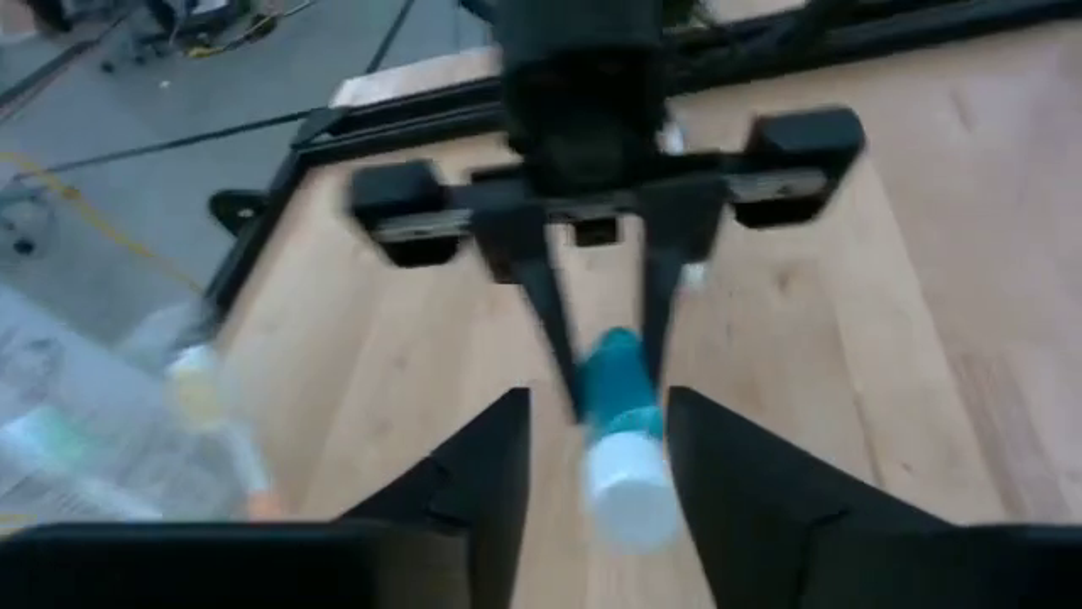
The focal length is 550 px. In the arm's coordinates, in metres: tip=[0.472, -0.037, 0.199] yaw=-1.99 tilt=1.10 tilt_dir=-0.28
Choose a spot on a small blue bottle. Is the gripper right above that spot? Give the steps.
Small blue bottle: pixel (633, 504)
Where the gripper would land: (621, 469)
Gap right in the image ≈ 0.001 m
Gap up in the image ≈ -0.007 m
Image right, in the arm's axes = (cos(yaw), sin(yaw)) = (cos(-1.99), sin(-1.99)) = (-0.407, -0.913)
Image up, in the arm's axes = (-sin(yaw), cos(yaw)) = (0.913, -0.407)
Move = gap right * image right + gap up * image up = 0.001 * (-0.407, -0.913) + (-0.007) * (0.913, -0.407) = (-0.007, 0.002) m
Goal = tip + move = (0.472, -0.037) + (-0.007, 0.002) = (0.465, -0.035) m
Length of the move = sqrt((-0.007)^2 + 0.002^2) = 0.007 m
Lined up (within 0.02 m)? 0.007 < 0.02, so yes
